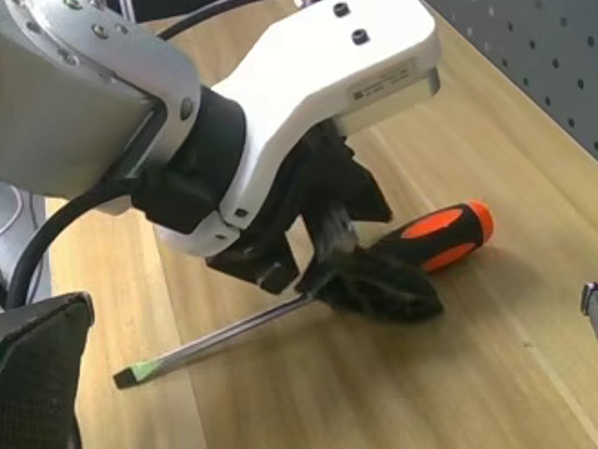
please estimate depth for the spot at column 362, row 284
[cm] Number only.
29.4
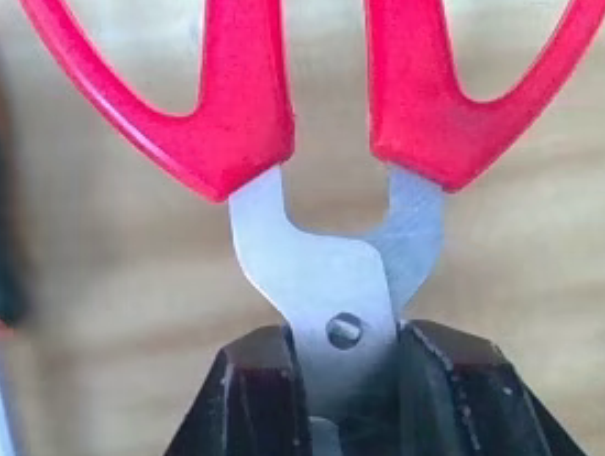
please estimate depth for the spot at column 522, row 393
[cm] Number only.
8.2
